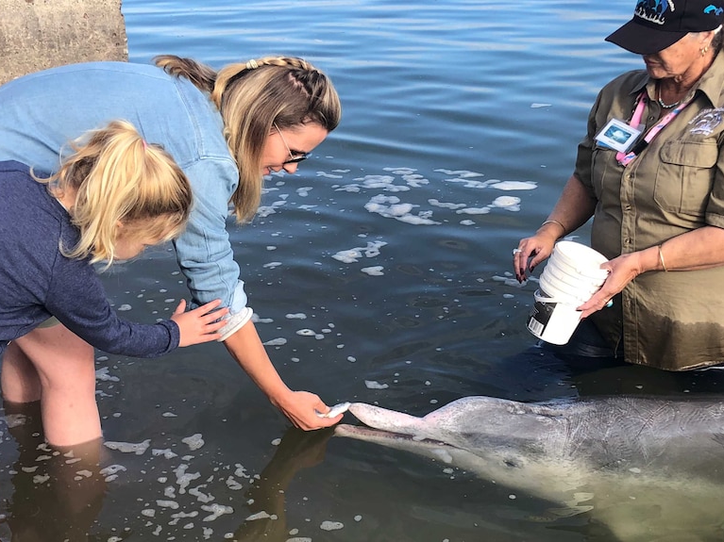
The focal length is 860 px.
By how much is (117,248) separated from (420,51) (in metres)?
9.99

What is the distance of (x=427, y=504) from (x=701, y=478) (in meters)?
1.44

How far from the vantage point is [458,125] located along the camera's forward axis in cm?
958

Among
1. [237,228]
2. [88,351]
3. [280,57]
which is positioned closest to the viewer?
[280,57]

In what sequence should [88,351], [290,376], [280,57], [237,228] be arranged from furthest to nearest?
[237,228] → [290,376] → [88,351] → [280,57]

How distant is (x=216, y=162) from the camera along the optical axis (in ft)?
11.2

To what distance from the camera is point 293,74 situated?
3.56m

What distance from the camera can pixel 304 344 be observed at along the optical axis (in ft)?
18.6

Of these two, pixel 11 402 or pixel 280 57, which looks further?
pixel 11 402

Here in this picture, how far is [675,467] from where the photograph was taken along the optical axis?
14.8 feet

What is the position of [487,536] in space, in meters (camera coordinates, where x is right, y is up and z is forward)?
(0.59, -1.26, 4.07)

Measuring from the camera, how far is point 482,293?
20.8ft

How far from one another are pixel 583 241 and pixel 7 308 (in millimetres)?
5113

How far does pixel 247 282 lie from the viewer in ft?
21.2

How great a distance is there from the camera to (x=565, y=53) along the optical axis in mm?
12061

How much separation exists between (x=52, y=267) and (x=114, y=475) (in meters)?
1.73

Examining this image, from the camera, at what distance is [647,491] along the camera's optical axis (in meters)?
4.42

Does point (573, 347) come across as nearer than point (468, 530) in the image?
No

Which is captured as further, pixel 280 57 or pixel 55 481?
pixel 55 481

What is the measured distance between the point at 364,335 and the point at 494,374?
926 mm

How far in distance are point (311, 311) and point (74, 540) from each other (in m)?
2.53

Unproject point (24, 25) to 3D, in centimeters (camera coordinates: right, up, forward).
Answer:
(-363, 264, 919)

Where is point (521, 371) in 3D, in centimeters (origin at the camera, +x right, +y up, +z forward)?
(101, -64, 545)
